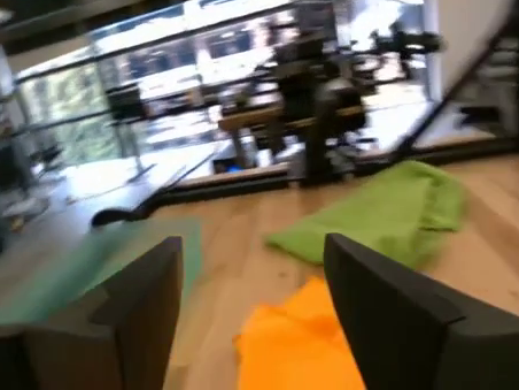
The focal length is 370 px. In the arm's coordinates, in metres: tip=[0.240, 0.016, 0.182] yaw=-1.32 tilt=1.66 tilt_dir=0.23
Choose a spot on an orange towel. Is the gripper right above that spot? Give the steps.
Orange towel: at (296, 357)
Spot straight below the gripper: below the image
Error right in the image ≈ 0.024 m
Error up in the image ≈ 0.165 m
Image right, in the arm's axes = (cos(yaw), sin(yaw)) = (cos(-1.32), sin(-1.32)) = (0.248, -0.969)
Image up, in the arm's axes = (-sin(yaw), cos(yaw)) = (0.969, 0.248)
Move = error right × image right + error up × image up = 0.024 × (0.248, -0.969) + 0.165 × (0.969, 0.248) = (0.166, 0.018) m
New position = tip + move = (0.240, 0.016) + (0.166, 0.018) = (0.406, 0.034) m
Length of the move = √(0.166² + 0.018²) = 0.167 m
Lined up (within 0.02 m)? 0.167 ≥ 0.02, so no
